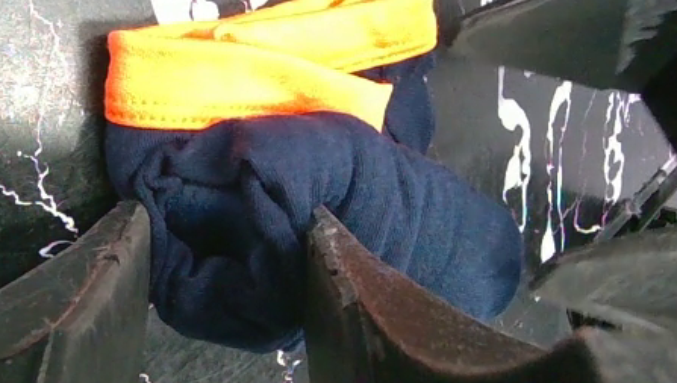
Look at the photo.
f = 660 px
The range from the camera to the point at 74,171 is 13.3 cm.
Between the point at 88,26 and the point at 627,188, the one closer to the camera is the point at 88,26.
Of the point at 485,350 and the point at 344,93, the one sitting further away is the point at 344,93.
Of the point at 329,273 and the point at 14,255, the shallower in depth is the point at 329,273.
